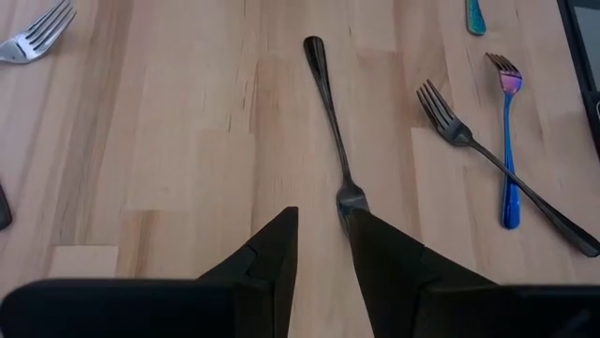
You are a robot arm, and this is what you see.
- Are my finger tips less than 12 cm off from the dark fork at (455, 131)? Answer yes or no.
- no
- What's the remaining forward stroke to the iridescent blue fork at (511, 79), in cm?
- 20.2 cm
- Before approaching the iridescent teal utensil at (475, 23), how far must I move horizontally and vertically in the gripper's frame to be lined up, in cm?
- 17.1 cm to the right, 9.4 cm up
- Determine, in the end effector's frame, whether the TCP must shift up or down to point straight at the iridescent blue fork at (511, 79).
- up
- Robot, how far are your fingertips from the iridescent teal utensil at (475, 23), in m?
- 0.320 m
